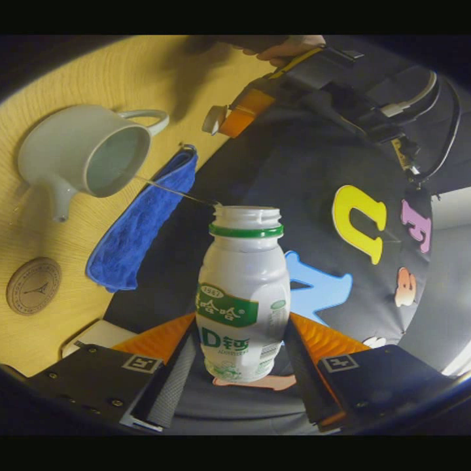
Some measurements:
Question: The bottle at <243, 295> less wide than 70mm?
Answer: yep

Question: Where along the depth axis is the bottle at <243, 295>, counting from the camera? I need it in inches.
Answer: 3.9in

